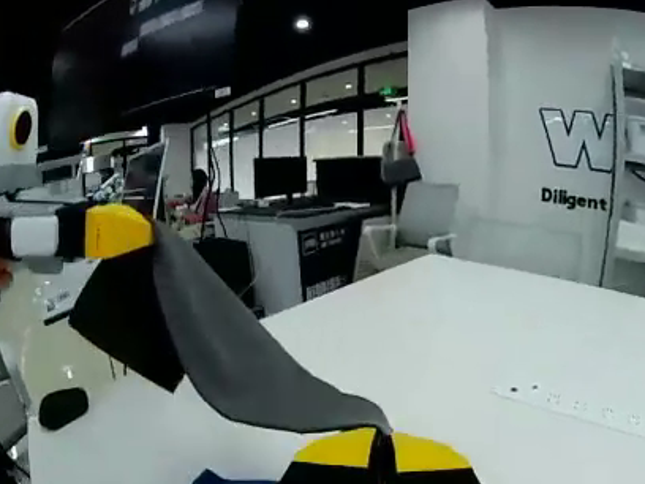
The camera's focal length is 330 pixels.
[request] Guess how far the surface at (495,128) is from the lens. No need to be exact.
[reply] Looks like 219 cm.
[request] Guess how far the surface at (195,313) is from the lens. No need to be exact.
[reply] Looks like 16 cm.
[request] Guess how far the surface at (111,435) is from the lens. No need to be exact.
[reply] Looks like 32 cm.
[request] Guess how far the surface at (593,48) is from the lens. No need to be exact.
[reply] Looks like 156 cm.
